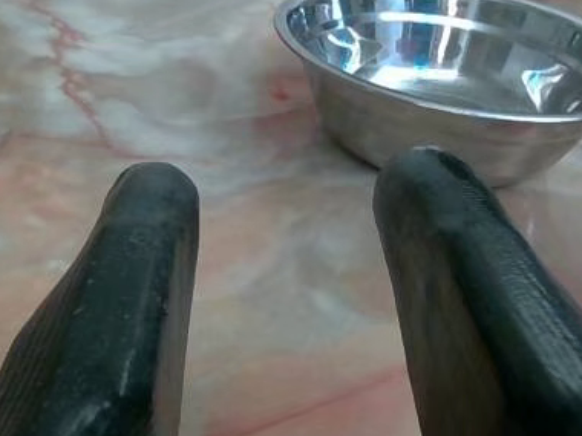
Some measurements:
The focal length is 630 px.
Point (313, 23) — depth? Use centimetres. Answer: ~28.5 cm
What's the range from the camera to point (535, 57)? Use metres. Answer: ~0.296 m
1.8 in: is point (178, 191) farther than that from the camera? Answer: Yes
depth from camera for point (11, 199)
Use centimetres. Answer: ~22.2 cm
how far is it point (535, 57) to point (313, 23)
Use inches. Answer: ~4.2 in
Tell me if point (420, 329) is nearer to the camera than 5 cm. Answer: No
